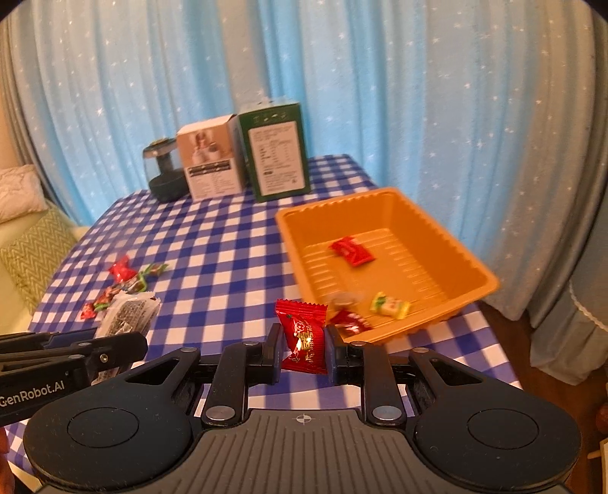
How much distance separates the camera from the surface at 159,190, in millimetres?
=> 681
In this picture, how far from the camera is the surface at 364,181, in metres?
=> 0.634
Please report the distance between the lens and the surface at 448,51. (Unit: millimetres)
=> 561
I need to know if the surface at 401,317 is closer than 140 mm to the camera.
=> Nope.
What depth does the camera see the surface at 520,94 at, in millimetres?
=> 592
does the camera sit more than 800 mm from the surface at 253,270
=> Nope.
